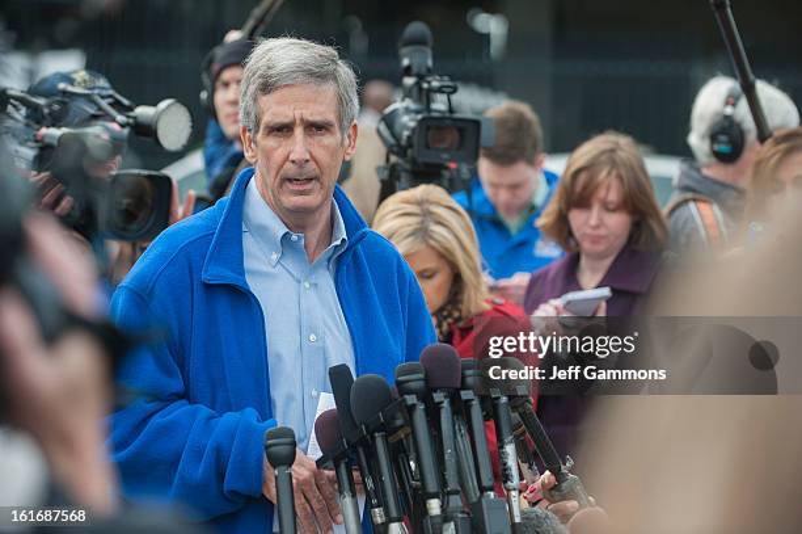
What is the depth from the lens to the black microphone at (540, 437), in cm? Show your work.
Opposite edges: (505, 357), (580, 507)
True span across the line of sight ~ 29.2 cm
Apparent span = sqrt((580 - 505)**2 + (507 - 357)**2) = 168 px
Focal length ~ 2970 px
Depth = focal length * true span / apparent span = 2970 * 29.2 / 168 = 516.2 cm
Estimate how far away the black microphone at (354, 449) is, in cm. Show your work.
Opposite edges: (338, 365), (374, 533)
True span across the line of sight ~ 28.4 cm
Apparent span = sqrt((374 - 338)**2 + (533 - 365)**2) = 172 px
Depth = focal length * true span / apparent span = 2970 * 28.4 / 172 = 490.4 cm
